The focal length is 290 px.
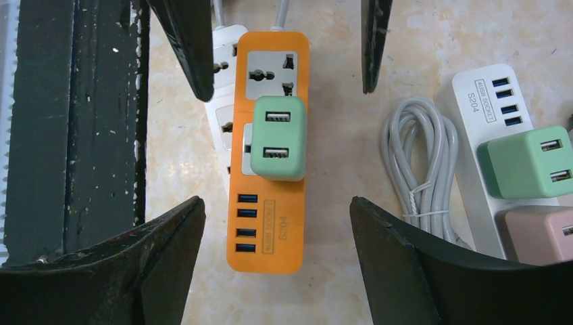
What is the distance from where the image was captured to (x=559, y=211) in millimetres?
164

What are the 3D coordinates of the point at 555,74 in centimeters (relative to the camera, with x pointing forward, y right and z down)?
(24.8, 23.1, -7.7)

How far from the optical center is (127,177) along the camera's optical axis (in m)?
0.25

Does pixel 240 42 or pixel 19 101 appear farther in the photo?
pixel 19 101

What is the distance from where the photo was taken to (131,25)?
0.897ft

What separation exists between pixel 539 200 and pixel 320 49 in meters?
0.20

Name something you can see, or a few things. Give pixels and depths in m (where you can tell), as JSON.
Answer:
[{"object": "white strip", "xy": [486, 115], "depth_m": 0.216}, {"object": "grey cable coil", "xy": [419, 163]}]

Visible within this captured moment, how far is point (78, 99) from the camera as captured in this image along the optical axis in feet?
0.87

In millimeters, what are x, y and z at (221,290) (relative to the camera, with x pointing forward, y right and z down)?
(240, -54, 103)

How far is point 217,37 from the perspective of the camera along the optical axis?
23.1cm

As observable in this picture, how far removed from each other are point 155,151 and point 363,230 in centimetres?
20.3

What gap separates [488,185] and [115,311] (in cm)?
23.1

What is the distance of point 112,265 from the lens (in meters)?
0.07

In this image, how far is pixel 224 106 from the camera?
0.23m

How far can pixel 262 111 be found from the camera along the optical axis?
14.3 centimetres

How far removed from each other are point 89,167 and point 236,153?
0.516ft

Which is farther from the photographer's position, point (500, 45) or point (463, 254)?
point (500, 45)

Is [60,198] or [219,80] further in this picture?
[60,198]
